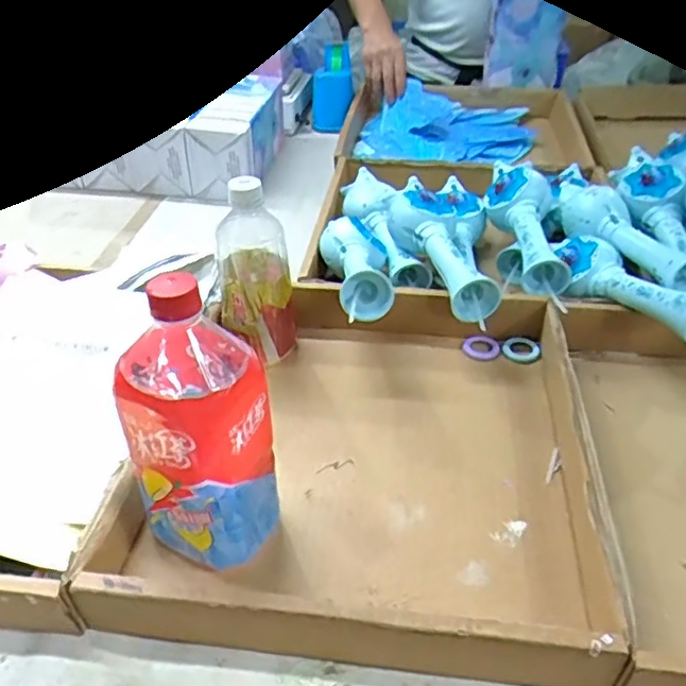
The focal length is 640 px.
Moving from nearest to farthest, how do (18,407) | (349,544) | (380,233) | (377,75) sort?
(349,544)
(18,407)
(380,233)
(377,75)

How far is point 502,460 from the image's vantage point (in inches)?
21.71

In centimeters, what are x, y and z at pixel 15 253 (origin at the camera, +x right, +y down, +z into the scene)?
(-35.2, -9.6, 68.8)

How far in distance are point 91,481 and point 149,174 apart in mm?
588

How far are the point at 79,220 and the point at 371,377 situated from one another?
51.8 cm

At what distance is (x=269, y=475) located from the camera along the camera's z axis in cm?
45.3

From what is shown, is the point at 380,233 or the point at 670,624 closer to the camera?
the point at 670,624

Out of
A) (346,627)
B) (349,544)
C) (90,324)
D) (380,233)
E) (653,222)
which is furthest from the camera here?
(380,233)

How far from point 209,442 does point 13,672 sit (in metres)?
0.21

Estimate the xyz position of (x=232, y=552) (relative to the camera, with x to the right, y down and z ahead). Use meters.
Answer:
(-0.077, 0.146, 0.446)

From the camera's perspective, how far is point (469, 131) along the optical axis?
3.481ft

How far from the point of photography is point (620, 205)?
70.3 cm

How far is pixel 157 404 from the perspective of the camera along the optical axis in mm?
380

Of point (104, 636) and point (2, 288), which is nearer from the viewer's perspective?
point (104, 636)

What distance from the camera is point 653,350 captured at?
0.63 meters

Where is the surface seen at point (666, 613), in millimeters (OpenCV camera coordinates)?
(236, 198, 468)

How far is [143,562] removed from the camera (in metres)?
0.48

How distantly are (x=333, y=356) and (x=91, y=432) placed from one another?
9.83 inches

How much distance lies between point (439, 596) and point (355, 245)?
381 millimetres

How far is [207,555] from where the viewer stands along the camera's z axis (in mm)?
453

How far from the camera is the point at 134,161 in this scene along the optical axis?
941 millimetres

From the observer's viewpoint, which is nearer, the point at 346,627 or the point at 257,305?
the point at 346,627

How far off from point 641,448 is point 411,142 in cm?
65.3
